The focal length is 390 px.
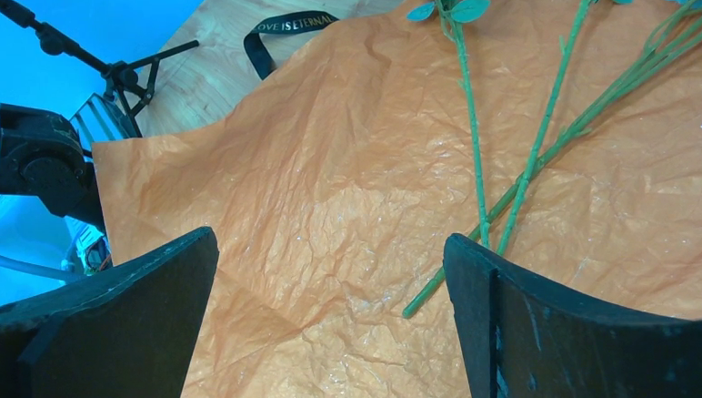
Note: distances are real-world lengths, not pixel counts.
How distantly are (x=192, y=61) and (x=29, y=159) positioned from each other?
0.892 ft

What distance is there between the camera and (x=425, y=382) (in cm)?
25.0

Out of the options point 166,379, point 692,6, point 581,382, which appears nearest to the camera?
point 581,382

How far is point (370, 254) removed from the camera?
0.992 feet

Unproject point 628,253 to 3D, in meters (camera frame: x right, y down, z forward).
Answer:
(0.163, 0.032, 0.230)

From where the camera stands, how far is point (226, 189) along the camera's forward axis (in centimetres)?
39.7

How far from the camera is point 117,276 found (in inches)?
3.76

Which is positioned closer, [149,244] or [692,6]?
[692,6]

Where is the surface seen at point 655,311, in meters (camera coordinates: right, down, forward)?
(0.162, 0.060, 0.210)

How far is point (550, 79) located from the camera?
11.71 inches

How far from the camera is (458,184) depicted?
0.29m

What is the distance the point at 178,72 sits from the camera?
0.56 metres

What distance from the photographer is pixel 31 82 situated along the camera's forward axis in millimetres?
590

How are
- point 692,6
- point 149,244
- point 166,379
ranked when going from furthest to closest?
point 149,244 → point 692,6 → point 166,379

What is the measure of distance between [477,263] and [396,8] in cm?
36.3

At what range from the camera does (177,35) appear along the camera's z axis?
24.04 inches

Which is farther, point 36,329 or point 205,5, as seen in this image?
point 205,5

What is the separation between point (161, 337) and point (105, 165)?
364 mm

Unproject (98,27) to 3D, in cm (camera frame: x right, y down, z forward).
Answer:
(-39.5, -26.8, 59.2)

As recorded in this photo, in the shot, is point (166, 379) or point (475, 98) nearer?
point (166, 379)

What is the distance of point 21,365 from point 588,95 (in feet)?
1.08

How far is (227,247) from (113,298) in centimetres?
29.6

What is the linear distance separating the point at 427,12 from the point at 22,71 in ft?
2.01
